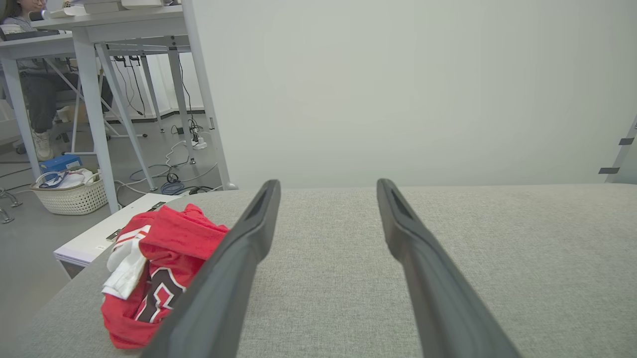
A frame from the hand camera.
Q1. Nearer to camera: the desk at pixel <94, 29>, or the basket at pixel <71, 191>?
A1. the desk

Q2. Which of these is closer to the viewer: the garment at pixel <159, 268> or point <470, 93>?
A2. the garment at pixel <159, 268>

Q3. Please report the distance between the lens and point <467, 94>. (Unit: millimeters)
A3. approx. 609 millimetres

